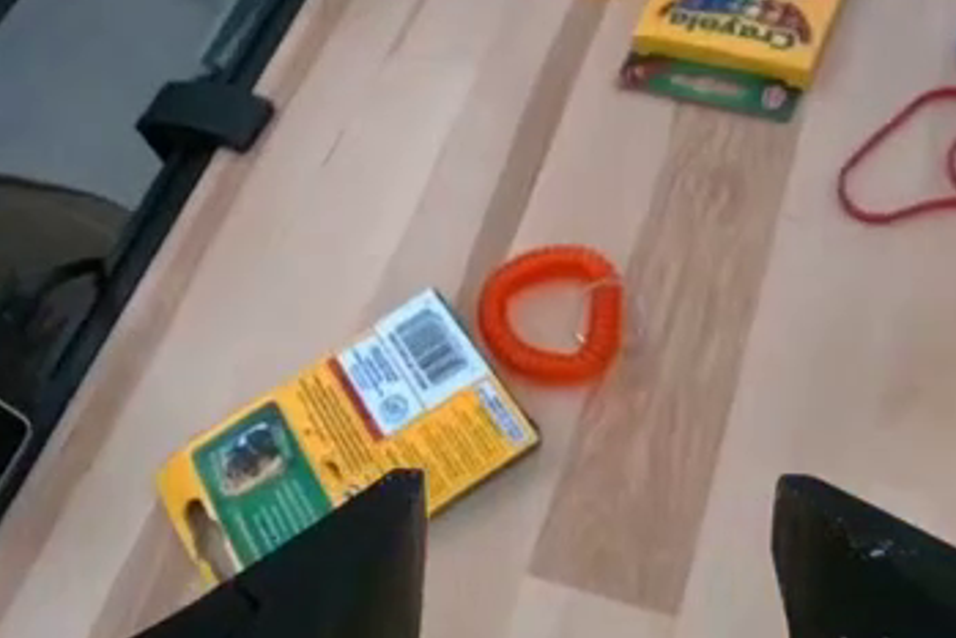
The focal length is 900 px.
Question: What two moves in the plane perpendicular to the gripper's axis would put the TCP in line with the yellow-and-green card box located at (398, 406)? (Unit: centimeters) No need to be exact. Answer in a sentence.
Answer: It's 5 cm left and 6 cm down.

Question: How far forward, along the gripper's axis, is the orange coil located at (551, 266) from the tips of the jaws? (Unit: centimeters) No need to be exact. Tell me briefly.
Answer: 21 cm or so.

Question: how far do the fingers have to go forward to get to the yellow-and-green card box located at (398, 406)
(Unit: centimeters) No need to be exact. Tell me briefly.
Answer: 17 cm forward.

